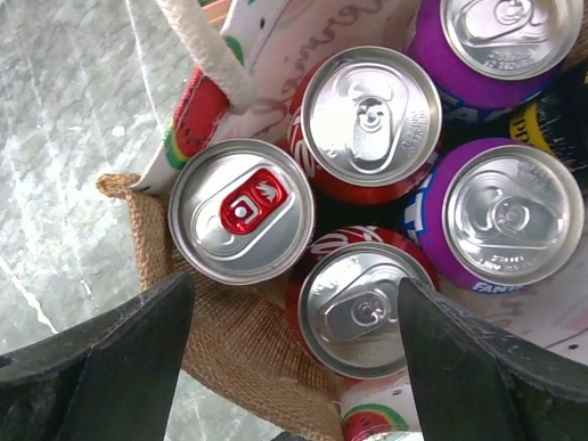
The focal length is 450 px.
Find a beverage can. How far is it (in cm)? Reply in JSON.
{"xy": [349, 275], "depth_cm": 17.3}
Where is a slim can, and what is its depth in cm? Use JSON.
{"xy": [243, 202], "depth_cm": 15.5}
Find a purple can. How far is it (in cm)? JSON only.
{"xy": [496, 215], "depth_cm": 16.9}
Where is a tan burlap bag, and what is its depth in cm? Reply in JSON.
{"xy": [243, 354], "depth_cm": 16.5}
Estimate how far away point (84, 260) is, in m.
0.294
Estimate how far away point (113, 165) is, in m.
0.293
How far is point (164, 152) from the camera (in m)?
0.146
